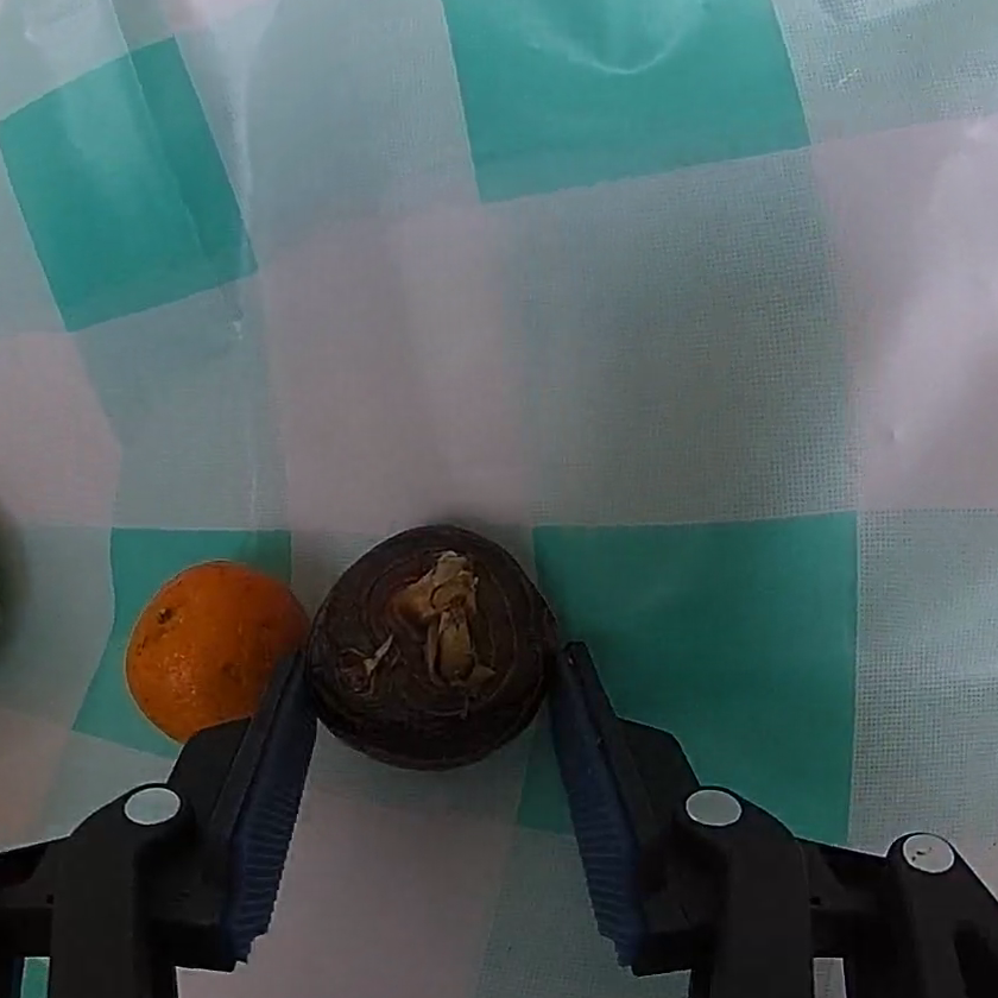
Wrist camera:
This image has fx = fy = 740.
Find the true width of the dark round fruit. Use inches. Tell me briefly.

1.6in or so.

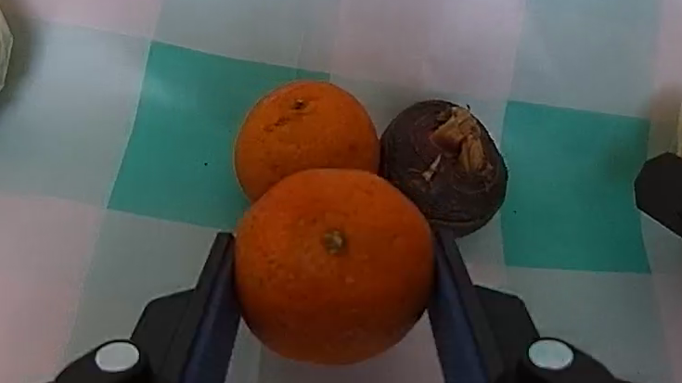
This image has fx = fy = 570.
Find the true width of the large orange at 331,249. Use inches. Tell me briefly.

1.4in or so.

